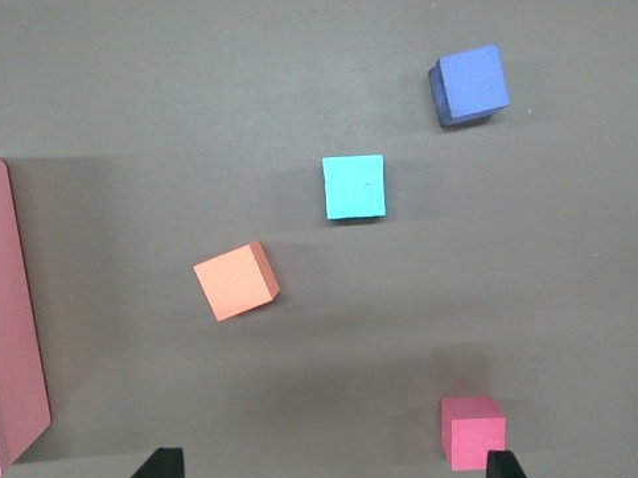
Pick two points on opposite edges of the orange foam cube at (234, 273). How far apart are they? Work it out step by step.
Real size ≈ 5.8 cm
Endpoints: (227, 253), (249, 309)
Apparent size = √((249 - 227)² + (309 - 253)²) = 60 px
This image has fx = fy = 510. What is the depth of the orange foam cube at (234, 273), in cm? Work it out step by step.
Depth = focal length · real size / apparent size = 510 · 5.8 / 60 = 49.3 cm
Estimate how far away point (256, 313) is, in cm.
57.2
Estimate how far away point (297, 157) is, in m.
0.549
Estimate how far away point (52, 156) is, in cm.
53.6
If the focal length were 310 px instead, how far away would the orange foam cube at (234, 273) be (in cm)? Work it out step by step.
Depth = focal length · real size / apparent size = 310 · 5.8 / 60 = 30.0 cm
